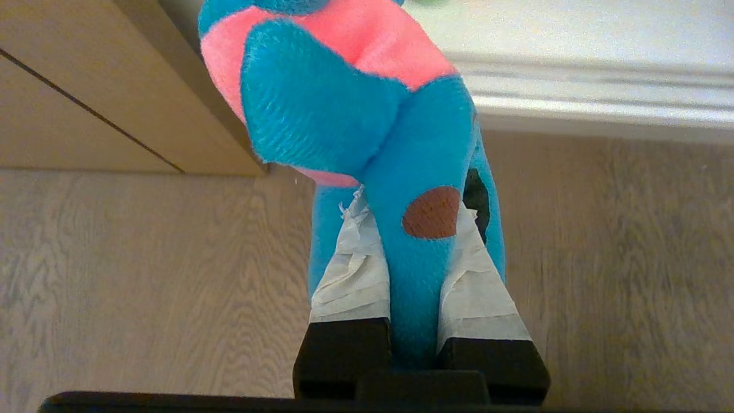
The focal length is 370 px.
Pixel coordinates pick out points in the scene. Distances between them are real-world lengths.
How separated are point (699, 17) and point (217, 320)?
1037 mm

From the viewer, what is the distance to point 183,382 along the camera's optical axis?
0.636 metres

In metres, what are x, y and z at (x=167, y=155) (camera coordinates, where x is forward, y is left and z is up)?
(0.610, 0.330, 0.091)

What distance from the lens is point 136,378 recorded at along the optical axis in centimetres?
64.1

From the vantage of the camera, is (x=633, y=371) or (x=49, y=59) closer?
(x=49, y=59)

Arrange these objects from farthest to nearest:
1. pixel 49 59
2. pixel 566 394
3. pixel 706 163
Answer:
pixel 706 163, pixel 566 394, pixel 49 59

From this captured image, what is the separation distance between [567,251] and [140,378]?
787 mm

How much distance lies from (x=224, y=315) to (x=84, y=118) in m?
0.373

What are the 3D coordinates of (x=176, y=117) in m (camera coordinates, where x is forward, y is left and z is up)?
(0.474, 0.244, 0.119)

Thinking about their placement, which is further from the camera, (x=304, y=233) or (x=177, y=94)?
(x=304, y=233)

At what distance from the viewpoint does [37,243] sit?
0.704 metres

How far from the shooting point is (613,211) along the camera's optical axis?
682mm

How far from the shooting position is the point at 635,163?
70.4 centimetres

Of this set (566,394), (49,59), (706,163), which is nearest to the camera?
(49,59)

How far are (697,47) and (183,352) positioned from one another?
1.069 meters

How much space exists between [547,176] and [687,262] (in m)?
0.282

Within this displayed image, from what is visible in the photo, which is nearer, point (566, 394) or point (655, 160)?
point (566, 394)

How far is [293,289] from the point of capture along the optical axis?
0.665 meters

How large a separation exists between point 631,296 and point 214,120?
28.77 inches

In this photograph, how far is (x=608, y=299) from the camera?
645 mm

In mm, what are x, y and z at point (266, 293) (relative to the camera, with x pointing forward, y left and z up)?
(666, 180, -148)

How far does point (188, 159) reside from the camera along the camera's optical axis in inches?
24.61

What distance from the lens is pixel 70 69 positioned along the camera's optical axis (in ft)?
1.235
